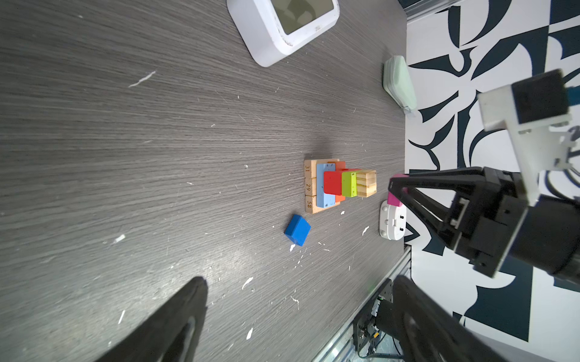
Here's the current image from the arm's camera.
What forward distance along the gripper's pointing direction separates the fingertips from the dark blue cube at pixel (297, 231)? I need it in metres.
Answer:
About 0.15 m
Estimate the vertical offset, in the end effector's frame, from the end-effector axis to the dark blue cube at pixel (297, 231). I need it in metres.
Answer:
Down by 0.10 m
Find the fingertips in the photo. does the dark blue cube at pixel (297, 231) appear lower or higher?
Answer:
Higher
